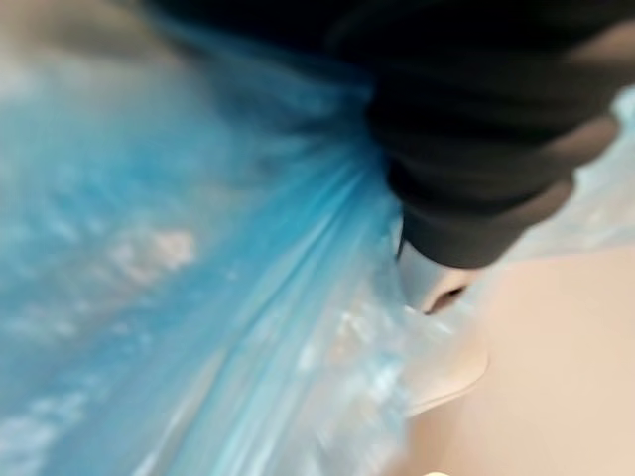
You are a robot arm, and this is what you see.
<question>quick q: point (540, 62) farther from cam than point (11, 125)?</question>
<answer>No.</answer>
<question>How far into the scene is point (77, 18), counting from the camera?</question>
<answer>18.5 centimeters.</answer>
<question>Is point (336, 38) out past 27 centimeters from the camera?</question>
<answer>No.</answer>
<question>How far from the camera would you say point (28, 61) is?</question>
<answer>19.0 centimeters.</answer>
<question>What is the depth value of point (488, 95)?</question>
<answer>12.0 centimeters.</answer>
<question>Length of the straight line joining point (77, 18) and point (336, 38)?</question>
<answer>17.9 centimeters.</answer>
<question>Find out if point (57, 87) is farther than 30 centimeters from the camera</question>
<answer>No.</answer>
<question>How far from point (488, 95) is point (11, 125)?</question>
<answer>29.2 centimeters.</answer>
